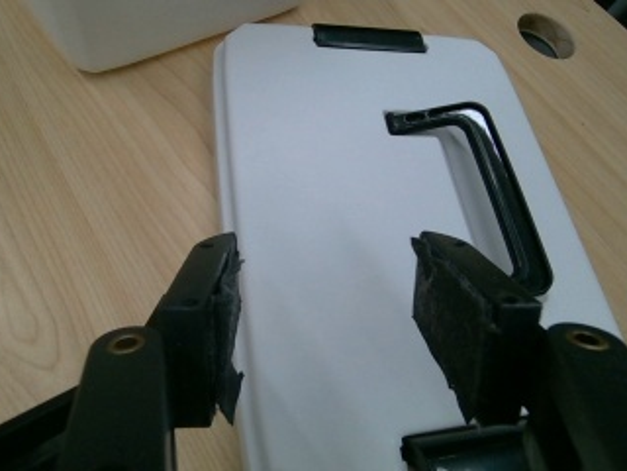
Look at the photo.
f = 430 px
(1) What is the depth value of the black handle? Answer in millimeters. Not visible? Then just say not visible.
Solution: The camera is 206 mm from the black handle.
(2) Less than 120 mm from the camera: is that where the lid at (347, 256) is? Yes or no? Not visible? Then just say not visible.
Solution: no
